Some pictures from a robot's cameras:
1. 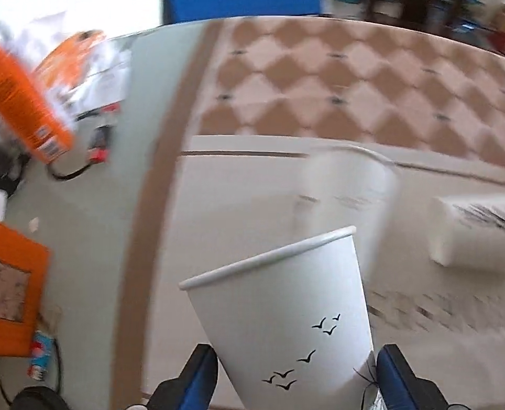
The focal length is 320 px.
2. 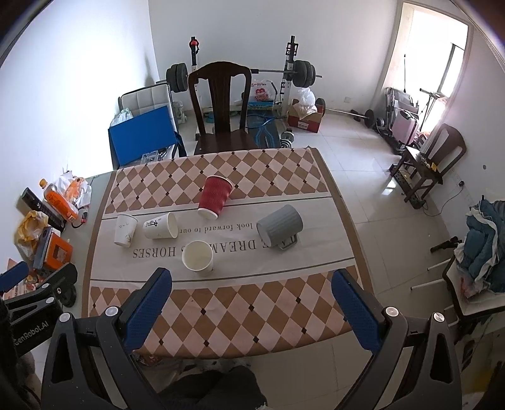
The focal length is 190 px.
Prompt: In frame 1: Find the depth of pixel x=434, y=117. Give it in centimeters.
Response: ~31.9cm

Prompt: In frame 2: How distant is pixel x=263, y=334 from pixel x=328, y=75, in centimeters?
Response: ~277.5cm

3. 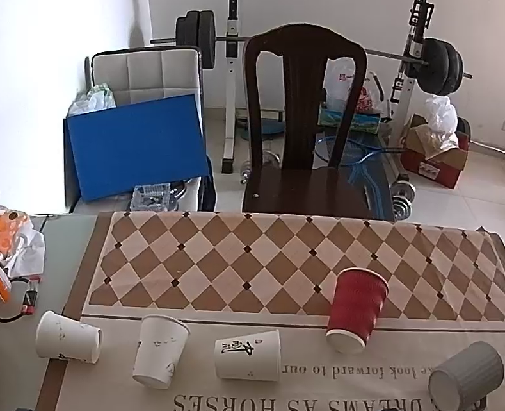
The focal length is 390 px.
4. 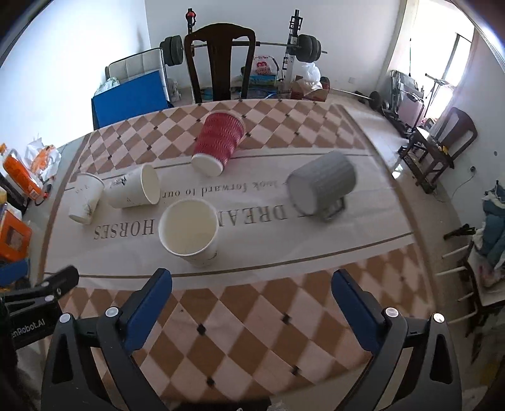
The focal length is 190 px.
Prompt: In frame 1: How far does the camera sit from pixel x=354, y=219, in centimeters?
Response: ~21.6cm

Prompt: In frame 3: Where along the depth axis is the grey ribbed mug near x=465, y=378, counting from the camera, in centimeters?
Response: ~46.0cm

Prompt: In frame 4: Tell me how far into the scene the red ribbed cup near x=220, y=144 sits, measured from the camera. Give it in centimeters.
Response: ~32.6cm

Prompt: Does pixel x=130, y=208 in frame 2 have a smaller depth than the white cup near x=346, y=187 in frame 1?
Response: No

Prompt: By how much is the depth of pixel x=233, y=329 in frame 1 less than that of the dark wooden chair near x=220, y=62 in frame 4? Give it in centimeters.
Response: 79.6cm

